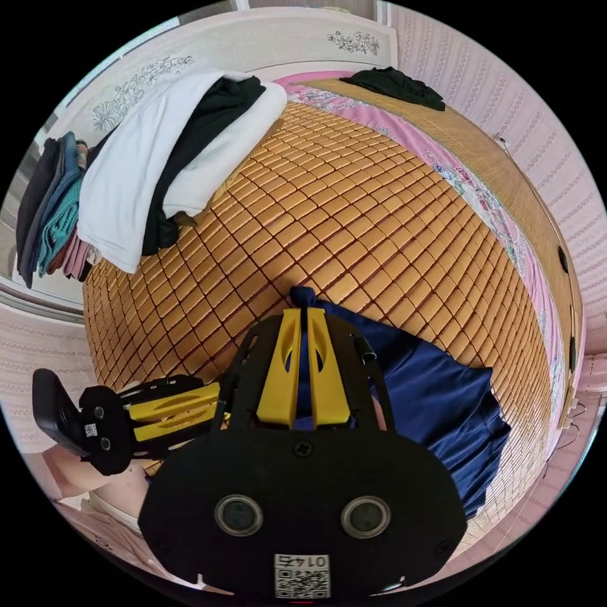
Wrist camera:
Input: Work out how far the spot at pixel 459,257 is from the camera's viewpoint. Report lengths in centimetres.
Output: 18.6
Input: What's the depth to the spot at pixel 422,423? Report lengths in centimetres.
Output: 15.1
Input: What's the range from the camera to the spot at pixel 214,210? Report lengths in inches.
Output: 8.2
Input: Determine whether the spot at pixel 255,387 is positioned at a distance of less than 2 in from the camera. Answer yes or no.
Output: no
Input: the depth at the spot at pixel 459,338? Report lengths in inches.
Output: 6.6
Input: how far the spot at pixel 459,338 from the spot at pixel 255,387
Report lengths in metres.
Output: 0.236
